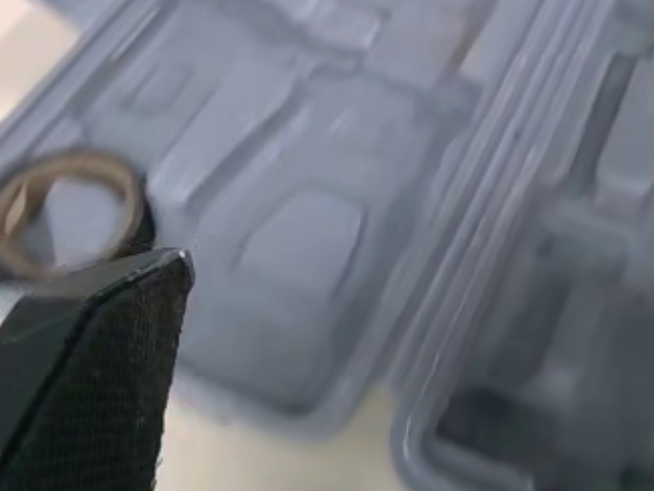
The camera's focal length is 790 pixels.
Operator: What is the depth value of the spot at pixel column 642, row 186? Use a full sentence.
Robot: Relative to the camera, the spot at pixel column 642, row 186 sits at a depth of 21.3 cm.
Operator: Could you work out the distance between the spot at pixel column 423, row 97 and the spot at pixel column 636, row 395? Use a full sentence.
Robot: The 3D distance between the spot at pixel column 423, row 97 and the spot at pixel column 636, row 395 comes to 10.6 cm.
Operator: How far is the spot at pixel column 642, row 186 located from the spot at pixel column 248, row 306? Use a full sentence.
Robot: The spot at pixel column 642, row 186 and the spot at pixel column 248, row 306 sit about 11.2 cm from each other.
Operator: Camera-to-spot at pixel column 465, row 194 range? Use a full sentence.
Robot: The photo places the spot at pixel column 465, row 194 at a depth of 21.1 cm.
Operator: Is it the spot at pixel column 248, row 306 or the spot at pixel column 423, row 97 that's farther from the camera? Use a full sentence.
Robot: Of the spot at pixel column 248, row 306 and the spot at pixel column 423, row 97, the one with the larger depth is the spot at pixel column 423, row 97.
